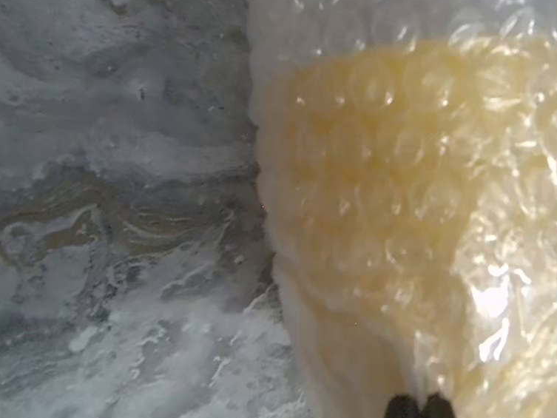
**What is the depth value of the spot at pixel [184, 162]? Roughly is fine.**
approximately 17cm

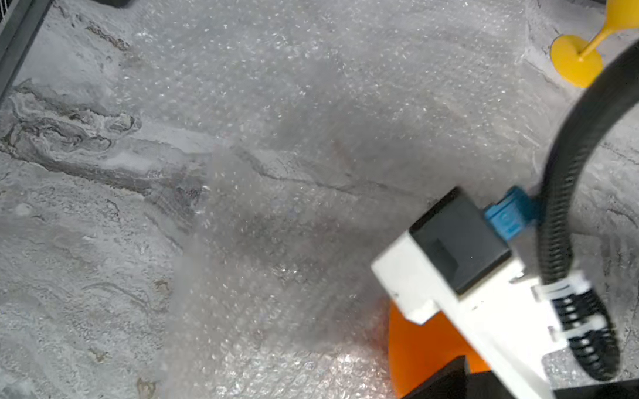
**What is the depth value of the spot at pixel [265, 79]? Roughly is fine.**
approximately 42cm

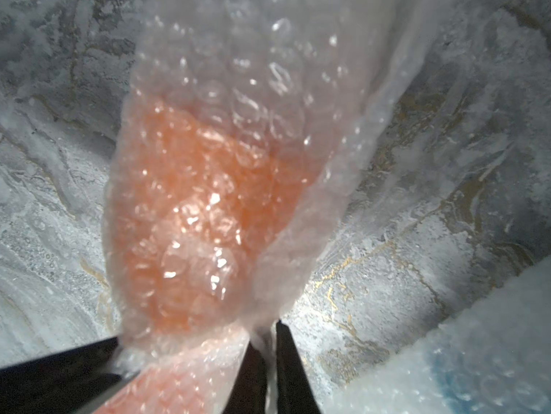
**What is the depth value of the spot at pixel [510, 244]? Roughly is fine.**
approximately 14cm

